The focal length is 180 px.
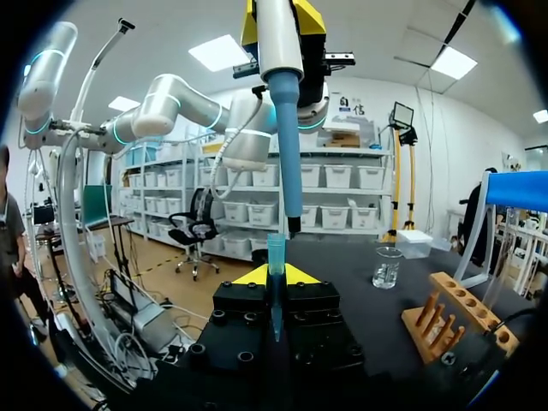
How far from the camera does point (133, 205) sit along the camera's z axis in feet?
9.045

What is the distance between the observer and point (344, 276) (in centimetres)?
39.9

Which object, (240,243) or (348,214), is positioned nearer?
(348,214)

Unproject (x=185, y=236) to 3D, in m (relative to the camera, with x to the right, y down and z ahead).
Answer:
(-0.923, 0.367, 1.618)

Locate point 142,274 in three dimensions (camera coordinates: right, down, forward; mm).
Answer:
(-1520, 838, 1484)

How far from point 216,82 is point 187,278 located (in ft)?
9.272

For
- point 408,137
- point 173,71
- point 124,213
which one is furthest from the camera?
point 124,213

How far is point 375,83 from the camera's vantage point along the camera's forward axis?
77.29 inches

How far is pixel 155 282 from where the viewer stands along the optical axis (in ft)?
4.552

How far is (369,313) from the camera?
24.2cm

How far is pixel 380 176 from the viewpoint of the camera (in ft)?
5.329

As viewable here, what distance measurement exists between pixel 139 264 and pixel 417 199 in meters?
3.756

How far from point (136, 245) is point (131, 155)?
1798 millimetres

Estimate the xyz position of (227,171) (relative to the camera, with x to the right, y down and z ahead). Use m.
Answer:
(-0.599, -0.339, 2.083)

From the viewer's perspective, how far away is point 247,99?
31.1cm

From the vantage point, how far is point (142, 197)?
8.356 feet

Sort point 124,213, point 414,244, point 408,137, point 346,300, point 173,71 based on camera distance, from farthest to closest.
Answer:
1. point 124,213
2. point 173,71
3. point 408,137
4. point 414,244
5. point 346,300

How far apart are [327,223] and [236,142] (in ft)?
5.247

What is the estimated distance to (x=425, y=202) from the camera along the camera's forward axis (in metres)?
1.881

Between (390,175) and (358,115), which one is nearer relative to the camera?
(390,175)

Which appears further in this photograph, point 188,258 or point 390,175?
point 188,258

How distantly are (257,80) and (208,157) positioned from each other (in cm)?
146.0

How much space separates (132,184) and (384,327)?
4002 mm
